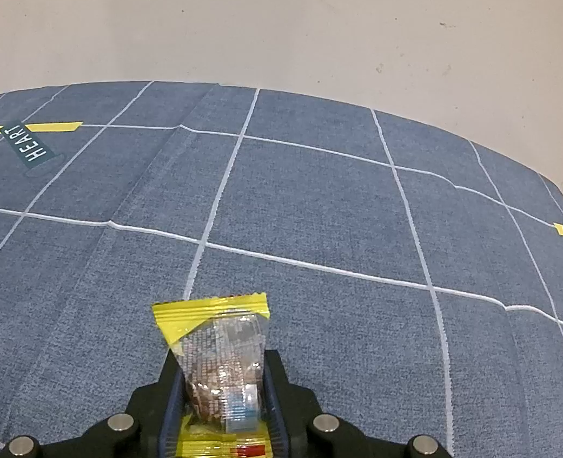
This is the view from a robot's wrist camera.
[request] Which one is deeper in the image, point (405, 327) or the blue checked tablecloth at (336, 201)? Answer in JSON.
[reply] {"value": "blue checked tablecloth at (336, 201)"}
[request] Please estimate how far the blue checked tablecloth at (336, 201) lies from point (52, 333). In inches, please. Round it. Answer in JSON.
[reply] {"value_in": 7}
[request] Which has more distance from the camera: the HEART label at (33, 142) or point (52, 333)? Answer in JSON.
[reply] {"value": "HEART label at (33, 142)"}
